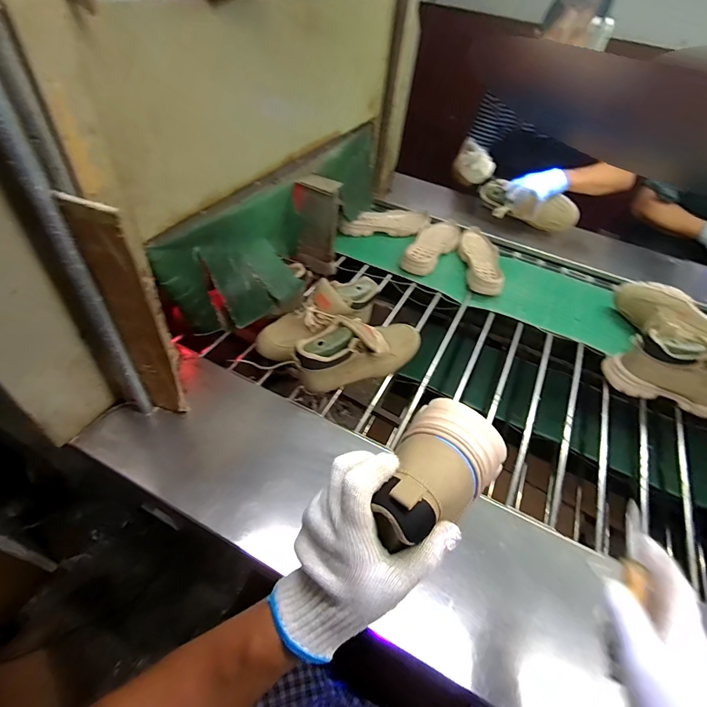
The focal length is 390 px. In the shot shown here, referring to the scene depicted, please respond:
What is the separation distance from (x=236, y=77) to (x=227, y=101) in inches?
1.36

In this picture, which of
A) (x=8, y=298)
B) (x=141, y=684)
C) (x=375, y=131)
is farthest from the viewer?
(x=375, y=131)

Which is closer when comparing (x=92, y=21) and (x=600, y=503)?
(x=92, y=21)

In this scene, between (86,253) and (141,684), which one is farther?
(86,253)

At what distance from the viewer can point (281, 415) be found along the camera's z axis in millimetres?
782

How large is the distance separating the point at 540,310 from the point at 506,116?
2.370ft

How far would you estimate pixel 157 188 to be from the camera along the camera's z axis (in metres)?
0.545

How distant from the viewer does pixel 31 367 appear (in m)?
0.494

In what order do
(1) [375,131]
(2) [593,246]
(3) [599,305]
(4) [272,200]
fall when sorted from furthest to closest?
1. (2) [593,246]
2. (1) [375,131]
3. (3) [599,305]
4. (4) [272,200]

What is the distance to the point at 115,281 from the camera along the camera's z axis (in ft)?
1.503

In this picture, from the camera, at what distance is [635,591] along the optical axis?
0.345 m

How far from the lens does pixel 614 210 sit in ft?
5.110

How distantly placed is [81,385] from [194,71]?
46.0cm

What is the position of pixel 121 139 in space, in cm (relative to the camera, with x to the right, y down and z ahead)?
(-27.7, -25.5, 46.1)

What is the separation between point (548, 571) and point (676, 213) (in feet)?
4.336

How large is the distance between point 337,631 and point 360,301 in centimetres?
59.4

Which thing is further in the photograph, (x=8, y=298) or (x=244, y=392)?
(x=244, y=392)

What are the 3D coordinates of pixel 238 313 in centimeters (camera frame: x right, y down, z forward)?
(-22.6, -7.9, 76.3)

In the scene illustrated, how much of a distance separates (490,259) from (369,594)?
0.977m

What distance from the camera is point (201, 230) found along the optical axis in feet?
2.156

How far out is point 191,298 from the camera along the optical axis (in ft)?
2.293

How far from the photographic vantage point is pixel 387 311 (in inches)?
37.73

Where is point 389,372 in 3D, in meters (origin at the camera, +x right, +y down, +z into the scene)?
(0.073, 0.038, 0.774)
